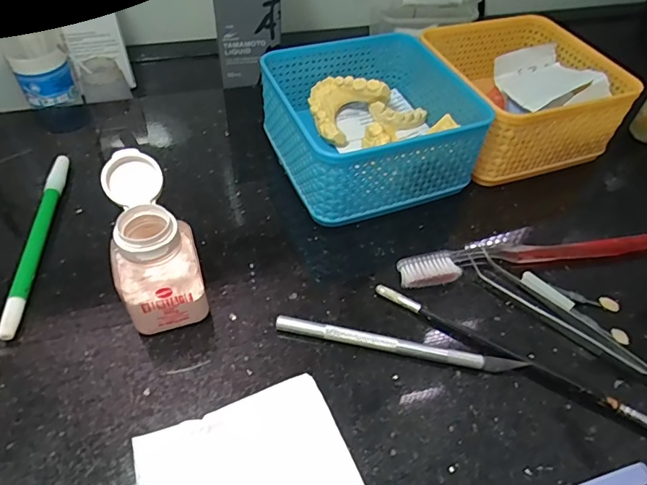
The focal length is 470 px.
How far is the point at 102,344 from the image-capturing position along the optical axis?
258 millimetres

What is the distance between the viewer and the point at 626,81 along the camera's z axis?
0.35m

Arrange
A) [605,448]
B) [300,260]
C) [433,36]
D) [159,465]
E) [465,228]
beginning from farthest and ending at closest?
[433,36] → [465,228] → [300,260] → [605,448] → [159,465]

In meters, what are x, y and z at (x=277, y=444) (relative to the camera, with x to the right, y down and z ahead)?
(-0.022, 0.096, 0.223)

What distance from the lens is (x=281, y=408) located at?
9.22 inches

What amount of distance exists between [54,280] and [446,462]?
0.796ft

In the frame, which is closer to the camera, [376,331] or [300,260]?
[376,331]

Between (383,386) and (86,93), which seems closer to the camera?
(383,386)

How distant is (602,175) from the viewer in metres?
0.49

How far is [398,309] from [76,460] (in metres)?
0.18

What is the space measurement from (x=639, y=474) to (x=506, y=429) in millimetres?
63

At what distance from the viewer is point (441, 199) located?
34.7 centimetres

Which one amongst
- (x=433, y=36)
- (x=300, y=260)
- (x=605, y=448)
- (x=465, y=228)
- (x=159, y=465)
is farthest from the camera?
(x=433, y=36)

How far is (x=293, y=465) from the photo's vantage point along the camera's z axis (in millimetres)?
218

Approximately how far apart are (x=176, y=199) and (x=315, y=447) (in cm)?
19.7

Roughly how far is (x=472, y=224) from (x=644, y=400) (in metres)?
0.14

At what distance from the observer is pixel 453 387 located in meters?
0.25

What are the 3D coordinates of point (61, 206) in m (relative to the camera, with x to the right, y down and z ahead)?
(-0.177, -0.025, 0.320)

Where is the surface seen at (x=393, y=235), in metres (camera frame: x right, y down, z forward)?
(0.048, -0.005, 0.319)

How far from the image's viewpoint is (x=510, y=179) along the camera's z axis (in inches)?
14.01

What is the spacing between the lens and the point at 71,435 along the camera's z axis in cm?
22.6

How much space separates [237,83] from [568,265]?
311mm

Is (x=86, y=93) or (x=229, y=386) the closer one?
(x=229, y=386)
